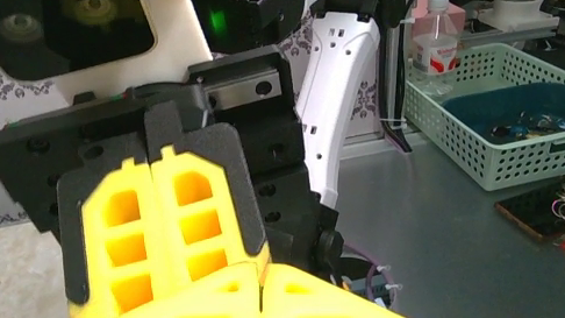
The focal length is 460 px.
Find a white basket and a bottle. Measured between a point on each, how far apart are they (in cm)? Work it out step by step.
White basket: pixel (493, 65), depth ≈ 91.7 cm
Bottle: pixel (434, 35), depth ≈ 74.8 cm
Gap across the image ≈ 18.8 cm
Depth gap = 91.7 - 74.8 = 16.9 cm
Total distance = sqrt(gap across the image^2 + depth gap^2) = sqrt(18.8^2 + 16.9^2) = 25.3 cm
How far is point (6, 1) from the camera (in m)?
0.101
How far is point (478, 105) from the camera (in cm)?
76.0
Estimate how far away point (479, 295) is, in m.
0.499
